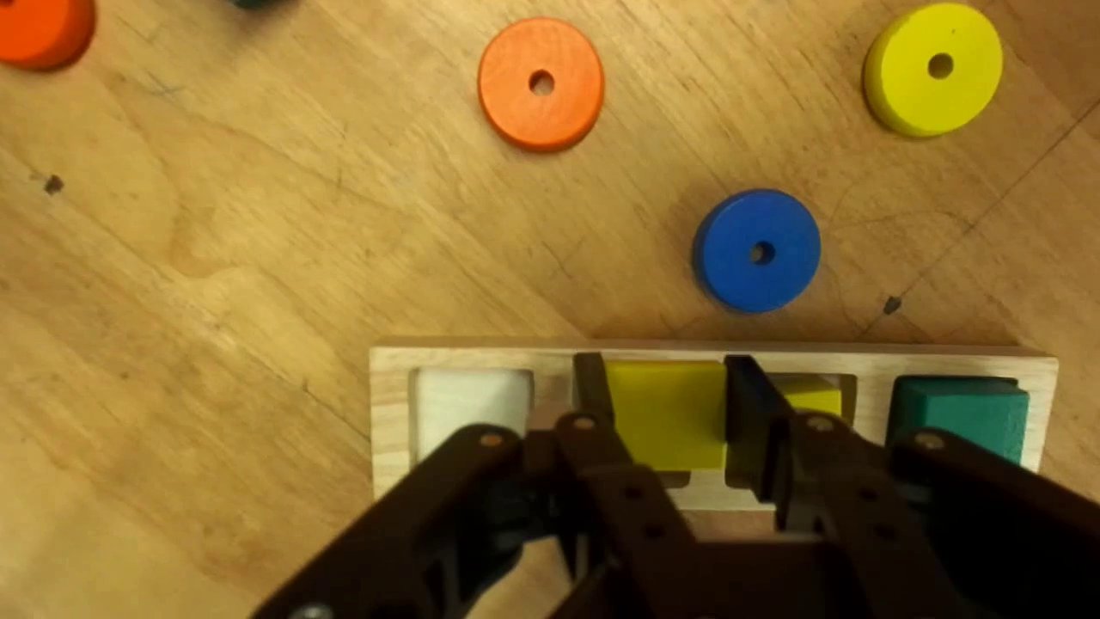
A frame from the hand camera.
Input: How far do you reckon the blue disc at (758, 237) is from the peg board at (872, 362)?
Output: 0.053 metres
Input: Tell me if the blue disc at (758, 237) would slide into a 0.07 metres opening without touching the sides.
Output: Yes
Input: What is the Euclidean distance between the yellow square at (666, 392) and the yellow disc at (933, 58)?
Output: 0.127 metres
